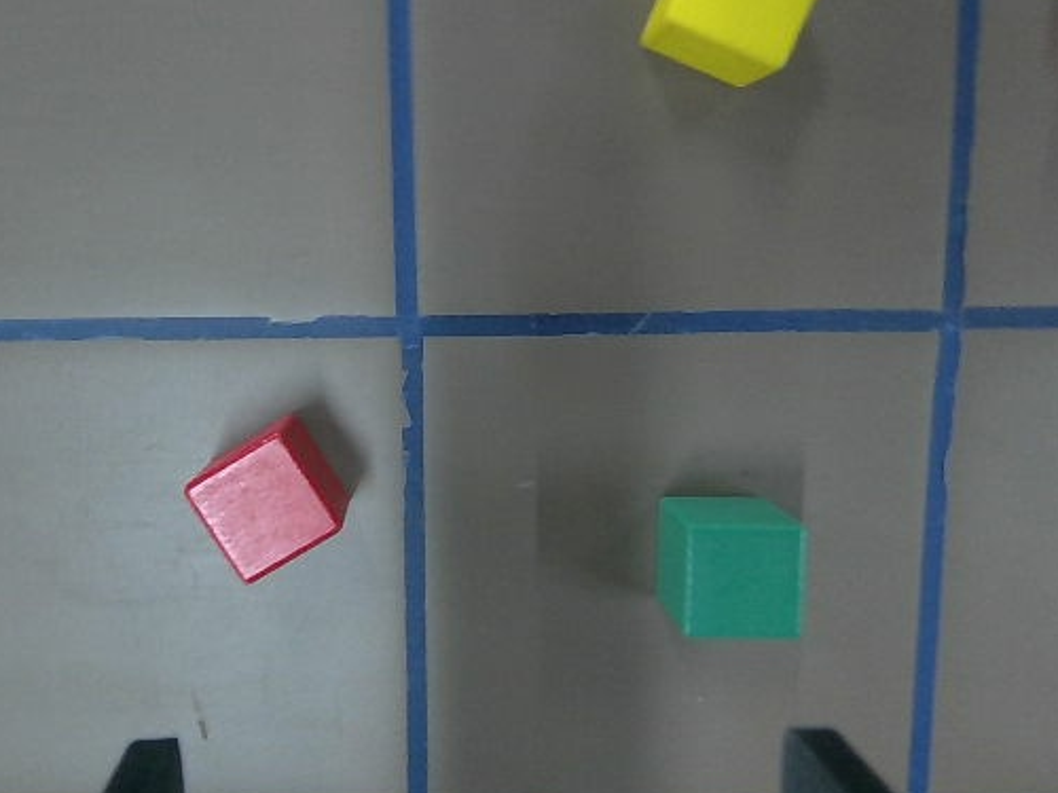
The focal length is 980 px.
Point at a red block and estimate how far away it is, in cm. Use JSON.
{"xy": [269, 500], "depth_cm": 40.2}
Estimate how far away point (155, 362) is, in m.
0.445
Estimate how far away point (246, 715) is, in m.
0.470
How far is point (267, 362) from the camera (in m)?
0.444
